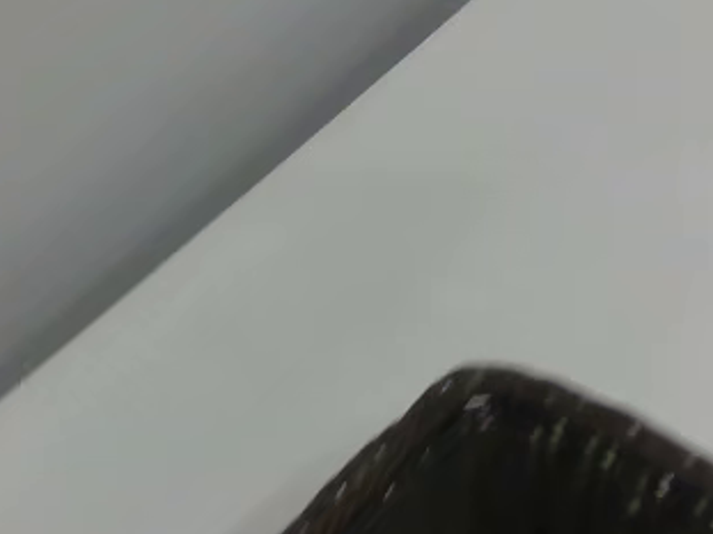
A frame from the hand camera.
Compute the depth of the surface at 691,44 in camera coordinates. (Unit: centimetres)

The surface at 691,44 sits about 89.3 cm away.

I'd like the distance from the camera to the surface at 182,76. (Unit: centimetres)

Close to 87.4 cm.

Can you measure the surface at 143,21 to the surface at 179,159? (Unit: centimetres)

They're about 10.7 cm apart.

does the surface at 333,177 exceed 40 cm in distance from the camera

yes

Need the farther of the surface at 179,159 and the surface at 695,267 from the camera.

My answer is the surface at 179,159.

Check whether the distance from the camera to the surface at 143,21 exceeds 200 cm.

no

